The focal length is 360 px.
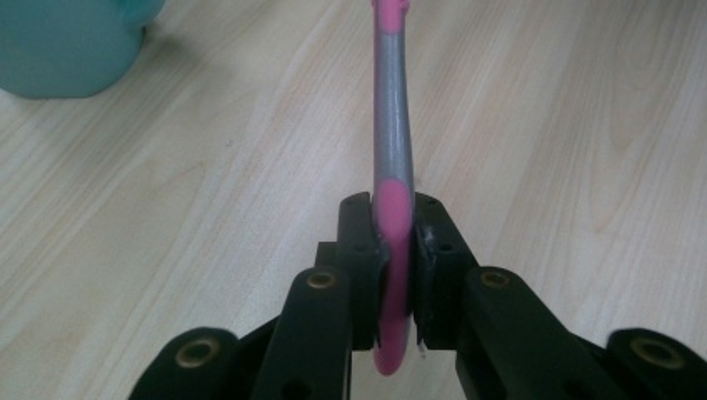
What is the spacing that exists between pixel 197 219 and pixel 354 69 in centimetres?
10.2

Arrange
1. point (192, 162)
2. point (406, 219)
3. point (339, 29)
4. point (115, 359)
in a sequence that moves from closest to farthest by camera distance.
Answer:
point (406, 219) < point (115, 359) < point (192, 162) < point (339, 29)

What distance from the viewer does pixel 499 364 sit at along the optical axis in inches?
2.14

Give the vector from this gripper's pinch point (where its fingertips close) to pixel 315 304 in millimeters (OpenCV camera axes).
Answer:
(-17, 11, -52)

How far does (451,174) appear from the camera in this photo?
0.164 meters

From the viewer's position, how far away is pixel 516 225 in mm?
159

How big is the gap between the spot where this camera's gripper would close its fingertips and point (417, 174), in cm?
5.8

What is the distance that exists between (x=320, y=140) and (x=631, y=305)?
15.0cm

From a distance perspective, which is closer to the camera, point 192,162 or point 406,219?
point 406,219

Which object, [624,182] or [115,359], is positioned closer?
[115,359]

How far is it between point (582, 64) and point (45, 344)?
27.2 centimetres

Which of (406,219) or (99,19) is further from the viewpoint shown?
(99,19)

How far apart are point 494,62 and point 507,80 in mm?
12

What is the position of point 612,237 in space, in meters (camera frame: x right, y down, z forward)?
(0.115, 0.017, 0.158)

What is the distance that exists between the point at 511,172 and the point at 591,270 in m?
0.053

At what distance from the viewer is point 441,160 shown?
0.166 meters

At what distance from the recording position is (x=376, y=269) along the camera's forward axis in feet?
0.233

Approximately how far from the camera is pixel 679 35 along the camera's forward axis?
195 mm

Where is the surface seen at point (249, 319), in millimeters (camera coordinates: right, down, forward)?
(-40, 47, 142)

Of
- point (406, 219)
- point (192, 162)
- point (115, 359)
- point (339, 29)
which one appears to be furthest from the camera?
point (339, 29)

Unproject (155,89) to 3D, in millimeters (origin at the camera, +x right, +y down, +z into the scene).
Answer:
(-93, -52, 170)

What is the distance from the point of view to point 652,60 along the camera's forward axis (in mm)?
188

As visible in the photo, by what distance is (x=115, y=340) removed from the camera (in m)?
0.138

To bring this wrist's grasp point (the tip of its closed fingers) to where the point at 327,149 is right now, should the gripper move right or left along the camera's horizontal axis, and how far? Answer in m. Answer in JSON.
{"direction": "left", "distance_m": 0.022}

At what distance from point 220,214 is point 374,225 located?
9.5 centimetres

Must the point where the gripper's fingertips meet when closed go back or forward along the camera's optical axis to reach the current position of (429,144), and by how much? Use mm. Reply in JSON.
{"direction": "forward", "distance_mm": 56}

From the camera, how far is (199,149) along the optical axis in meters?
0.162
